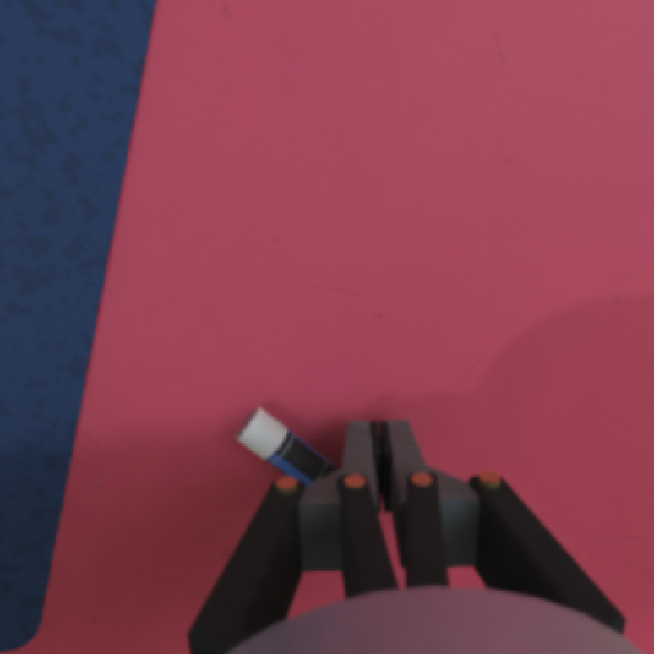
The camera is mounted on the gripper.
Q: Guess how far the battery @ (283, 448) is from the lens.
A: The battery @ (283, 448) sits about 16.5 cm away.
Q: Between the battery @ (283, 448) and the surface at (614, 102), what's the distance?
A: roughly 12.3 cm
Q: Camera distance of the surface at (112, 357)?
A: Around 16.6 cm.
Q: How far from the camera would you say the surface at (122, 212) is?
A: 15.5 cm from the camera.
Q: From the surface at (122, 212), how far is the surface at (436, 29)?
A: 8.8 cm
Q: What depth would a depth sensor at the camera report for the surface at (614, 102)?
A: That's 15.0 cm.
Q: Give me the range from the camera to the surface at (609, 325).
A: That's 16.8 cm.
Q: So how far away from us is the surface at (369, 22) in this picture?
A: About 14.3 cm from the camera.
